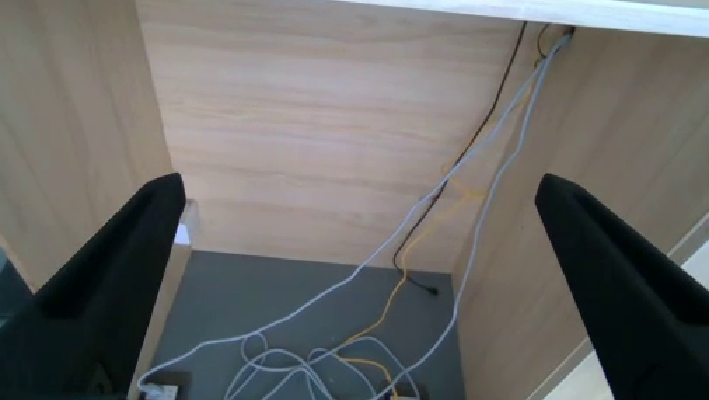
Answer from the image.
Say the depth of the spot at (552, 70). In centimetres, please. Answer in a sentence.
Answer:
The scene depth at the spot at (552, 70) is 84.9 cm.
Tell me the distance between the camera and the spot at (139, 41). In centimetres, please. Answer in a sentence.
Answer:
Measured from the camera, the spot at (139, 41) is 85.9 cm away.
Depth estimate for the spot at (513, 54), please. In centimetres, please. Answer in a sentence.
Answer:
The distance from the camera to the spot at (513, 54) is 87.4 cm.
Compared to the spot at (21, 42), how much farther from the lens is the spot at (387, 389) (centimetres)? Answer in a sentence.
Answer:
From the camera, the spot at (387, 389) is more distant than the spot at (21, 42) by 54.7 cm.
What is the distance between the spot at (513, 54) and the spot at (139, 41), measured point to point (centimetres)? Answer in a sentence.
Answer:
From the spot at (513, 54) to the spot at (139, 41) it is 69.4 cm.
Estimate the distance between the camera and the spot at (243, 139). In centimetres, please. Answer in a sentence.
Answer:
The z-distance from the camera to the spot at (243, 139) is 103.6 cm.
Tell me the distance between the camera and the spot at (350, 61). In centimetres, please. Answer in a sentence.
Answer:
The spot at (350, 61) has a depth from the camera of 90.1 cm.
